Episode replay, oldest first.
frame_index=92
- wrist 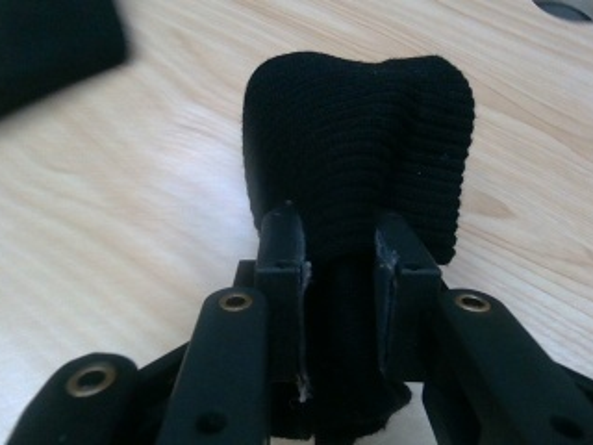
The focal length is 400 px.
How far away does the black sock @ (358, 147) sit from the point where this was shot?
91mm
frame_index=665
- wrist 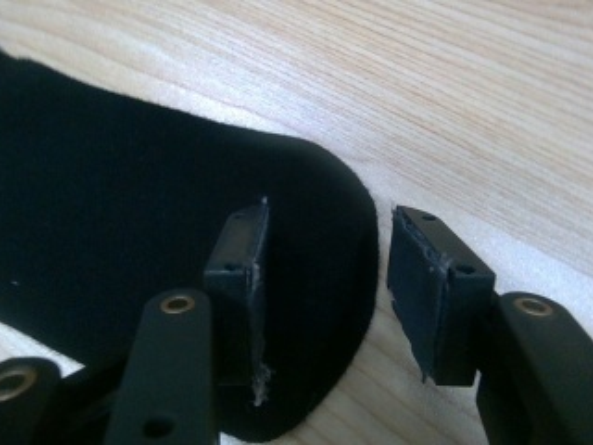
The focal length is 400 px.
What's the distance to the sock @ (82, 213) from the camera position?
122mm
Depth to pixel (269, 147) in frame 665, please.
121mm
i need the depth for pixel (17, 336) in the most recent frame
111mm
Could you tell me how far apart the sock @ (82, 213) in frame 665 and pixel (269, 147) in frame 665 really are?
61mm
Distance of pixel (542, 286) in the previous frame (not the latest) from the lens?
147mm
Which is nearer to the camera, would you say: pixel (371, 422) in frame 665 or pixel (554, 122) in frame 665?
pixel (371, 422) in frame 665
